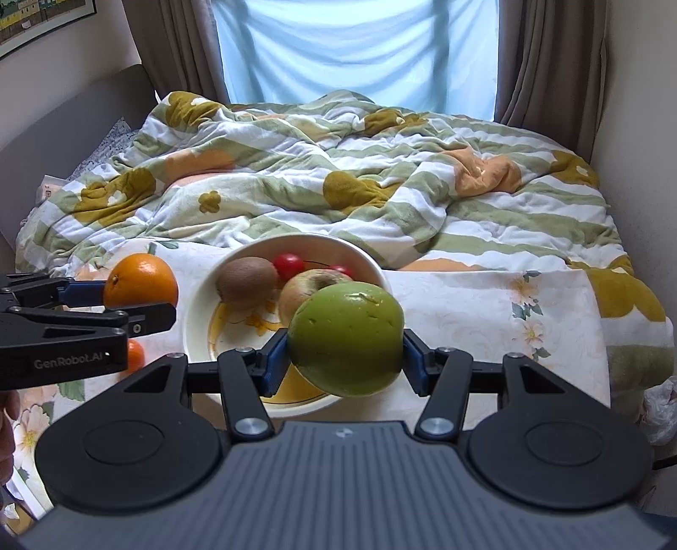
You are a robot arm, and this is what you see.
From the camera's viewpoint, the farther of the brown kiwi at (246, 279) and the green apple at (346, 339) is the brown kiwi.
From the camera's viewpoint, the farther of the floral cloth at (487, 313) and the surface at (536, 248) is the surface at (536, 248).
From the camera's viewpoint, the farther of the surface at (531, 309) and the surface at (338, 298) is the surface at (531, 309).
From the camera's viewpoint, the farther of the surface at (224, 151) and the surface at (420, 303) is the surface at (224, 151).
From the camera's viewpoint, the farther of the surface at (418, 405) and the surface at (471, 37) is the surface at (471, 37).
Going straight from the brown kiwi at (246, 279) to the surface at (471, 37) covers 1.349 m.
